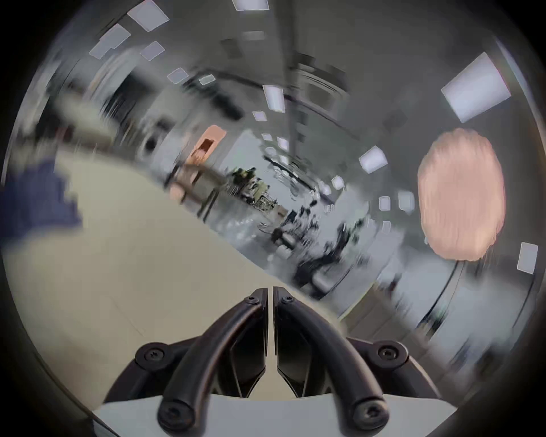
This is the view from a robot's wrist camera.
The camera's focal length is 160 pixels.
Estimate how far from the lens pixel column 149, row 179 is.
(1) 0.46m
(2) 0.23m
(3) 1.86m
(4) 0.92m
4
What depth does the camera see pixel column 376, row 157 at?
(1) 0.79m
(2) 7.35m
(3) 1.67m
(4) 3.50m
4
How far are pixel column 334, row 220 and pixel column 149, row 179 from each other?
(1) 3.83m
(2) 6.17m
2
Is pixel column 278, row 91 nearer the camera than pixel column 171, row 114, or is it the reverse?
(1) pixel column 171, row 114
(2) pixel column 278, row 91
2
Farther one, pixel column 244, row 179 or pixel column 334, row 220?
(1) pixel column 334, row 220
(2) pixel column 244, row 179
2
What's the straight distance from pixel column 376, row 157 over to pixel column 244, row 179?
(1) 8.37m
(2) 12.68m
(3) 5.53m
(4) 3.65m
3
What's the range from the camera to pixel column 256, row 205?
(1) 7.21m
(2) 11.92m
1
